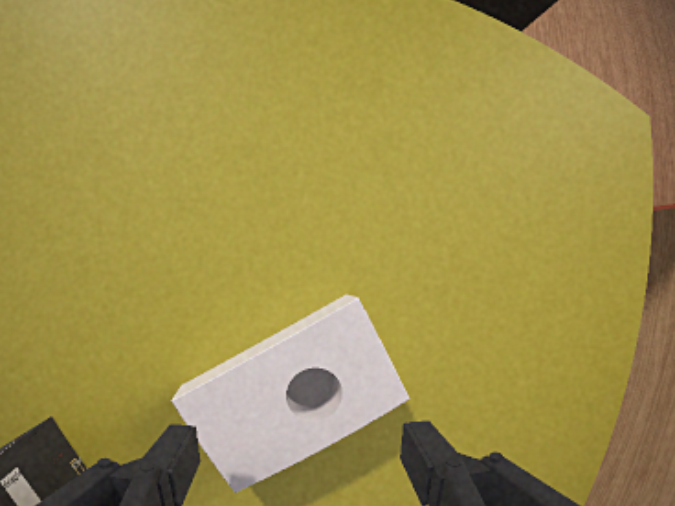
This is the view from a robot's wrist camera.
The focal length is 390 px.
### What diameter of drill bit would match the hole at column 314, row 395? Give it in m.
0.026

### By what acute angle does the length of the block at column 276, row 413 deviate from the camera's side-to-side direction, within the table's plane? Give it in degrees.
29

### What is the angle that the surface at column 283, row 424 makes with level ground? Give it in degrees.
0

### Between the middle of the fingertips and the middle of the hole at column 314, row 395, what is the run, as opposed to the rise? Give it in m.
0.015

